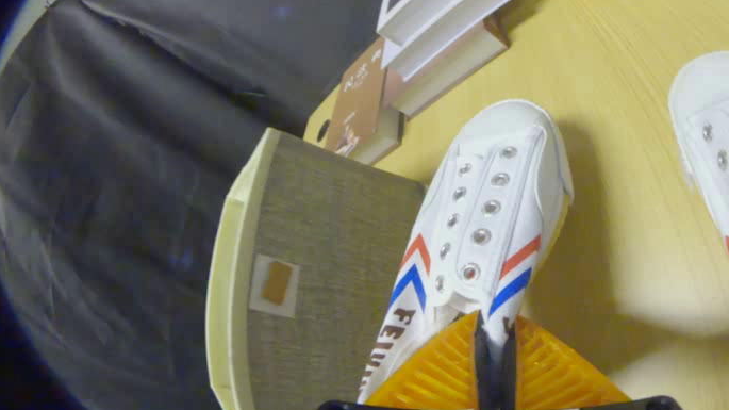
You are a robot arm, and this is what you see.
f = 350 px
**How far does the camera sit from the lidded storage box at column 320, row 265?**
approx. 0.249 m

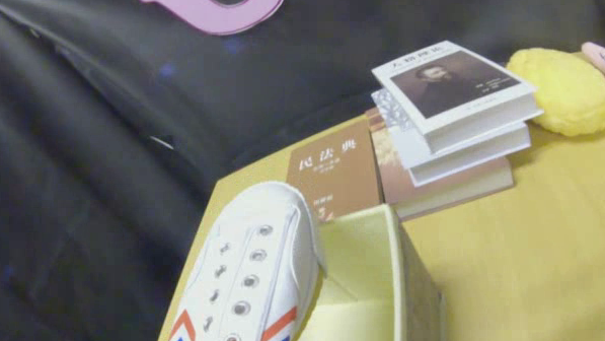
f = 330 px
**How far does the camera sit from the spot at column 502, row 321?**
approx. 0.257 m

